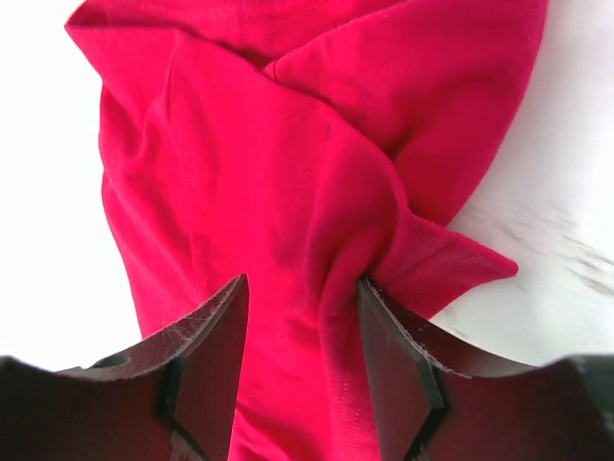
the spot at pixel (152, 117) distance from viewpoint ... 18.7 cm
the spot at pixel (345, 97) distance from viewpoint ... 13.7 cm
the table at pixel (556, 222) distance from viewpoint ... 11.1 cm
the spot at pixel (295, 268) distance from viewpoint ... 16.2 cm
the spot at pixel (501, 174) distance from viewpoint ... 11.7 cm
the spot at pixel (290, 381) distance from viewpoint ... 18.1 cm
